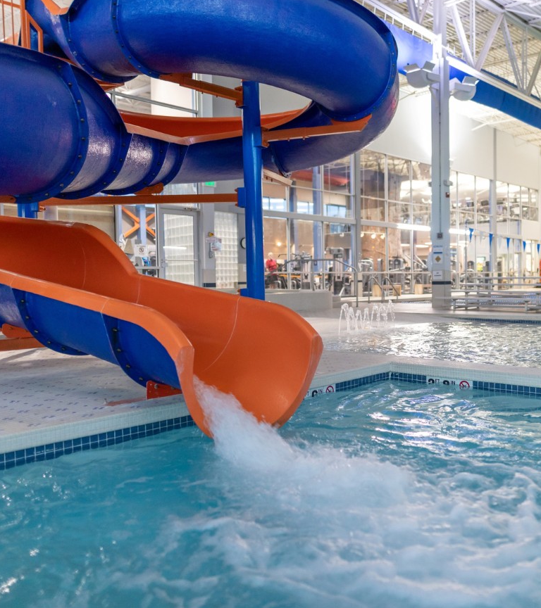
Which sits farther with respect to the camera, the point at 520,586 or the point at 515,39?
the point at 515,39

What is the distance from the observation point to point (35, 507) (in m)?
2.34

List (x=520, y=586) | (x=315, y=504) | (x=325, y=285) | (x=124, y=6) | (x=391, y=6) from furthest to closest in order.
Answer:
(x=325, y=285) > (x=391, y=6) > (x=124, y=6) > (x=315, y=504) > (x=520, y=586)

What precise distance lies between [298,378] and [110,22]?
2.15 m

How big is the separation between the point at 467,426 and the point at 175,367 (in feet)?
5.76

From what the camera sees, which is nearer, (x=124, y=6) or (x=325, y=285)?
(x=124, y=6)

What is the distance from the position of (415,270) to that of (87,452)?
1608 cm

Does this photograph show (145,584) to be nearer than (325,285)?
Yes

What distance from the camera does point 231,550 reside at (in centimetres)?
199

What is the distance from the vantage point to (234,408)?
125 inches

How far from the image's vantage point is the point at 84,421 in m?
2.98

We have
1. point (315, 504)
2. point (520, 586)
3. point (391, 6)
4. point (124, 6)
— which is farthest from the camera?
point (391, 6)

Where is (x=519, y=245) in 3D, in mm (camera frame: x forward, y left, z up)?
(22879, -9869, 2330)

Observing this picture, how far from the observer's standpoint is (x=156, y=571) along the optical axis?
1868mm

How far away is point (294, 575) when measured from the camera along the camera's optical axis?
72.1 inches

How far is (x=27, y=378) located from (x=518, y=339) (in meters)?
5.20

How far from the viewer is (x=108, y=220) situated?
10710mm

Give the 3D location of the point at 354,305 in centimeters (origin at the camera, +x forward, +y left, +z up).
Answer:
(1189, -174, -4)

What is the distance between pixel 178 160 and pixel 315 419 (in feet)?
8.40

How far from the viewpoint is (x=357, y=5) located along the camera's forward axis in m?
3.24

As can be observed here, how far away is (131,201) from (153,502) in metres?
3.52

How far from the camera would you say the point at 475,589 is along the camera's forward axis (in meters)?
1.75

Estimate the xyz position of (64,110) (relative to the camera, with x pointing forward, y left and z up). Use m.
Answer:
(3.35, 1.20, 1.13)
